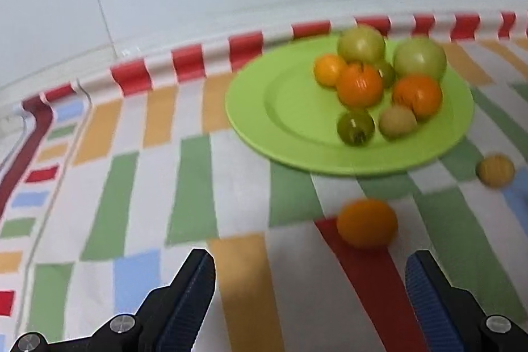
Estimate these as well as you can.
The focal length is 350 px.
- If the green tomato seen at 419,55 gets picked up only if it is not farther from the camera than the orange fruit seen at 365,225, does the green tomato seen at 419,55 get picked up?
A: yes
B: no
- B
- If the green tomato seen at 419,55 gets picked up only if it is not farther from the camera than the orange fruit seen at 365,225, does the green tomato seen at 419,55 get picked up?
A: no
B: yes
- A
